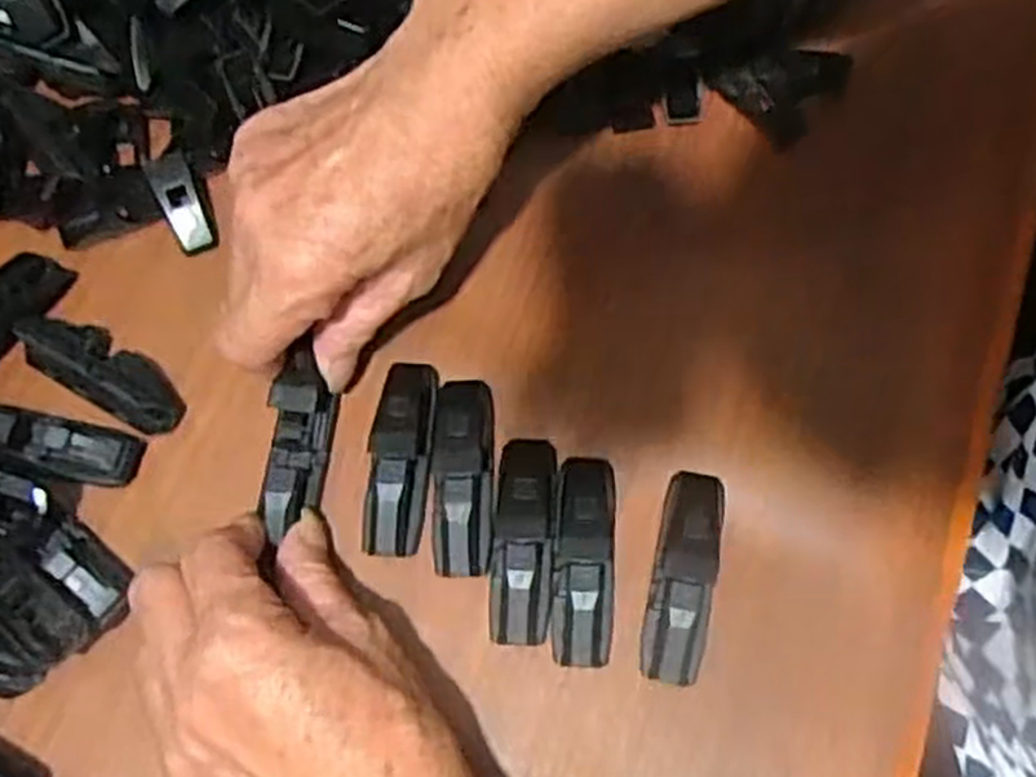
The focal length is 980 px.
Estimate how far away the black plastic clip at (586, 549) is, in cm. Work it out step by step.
Endpoints: (585, 458), (581, 667)
Physical span: about 7.4 cm
Apparent span = sqrt((585 - 581)^2 + (667 - 458)^2) = 209 px
Depth = focal length * physical span / apparent span = 980 * 7.4 / 209 = 34.7 cm
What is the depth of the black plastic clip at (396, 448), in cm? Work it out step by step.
Endpoints: (407, 363), (386, 557)
Physical span: about 7.2 cm
Apparent span = sqrt((407 - 386)^2 + (557 - 363)^2) = 195 px
Depth = focal length * physical span / apparent span = 980 * 7.2 / 195 = 36.2 cm
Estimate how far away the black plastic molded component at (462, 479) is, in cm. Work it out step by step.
Endpoints: (465, 381), (459, 577)
Physical span: about 7.2 cm
Apparent span = sqrt((465 - 459)^2 + (577 - 381)^2) = 196 px
Depth = focal length * physical span / apparent span = 980 * 7.2 / 196 = 36.0 cm
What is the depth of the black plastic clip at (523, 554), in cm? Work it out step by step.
Endpoints: (528, 439), (516, 644)
Physical span: about 7.4 cm
Apparent span = sqrt((528 - 516)^2 + (644 - 439)^2) = 205 px
Depth = focal length * physical span / apparent span = 980 * 7.4 / 205 = 35.4 cm
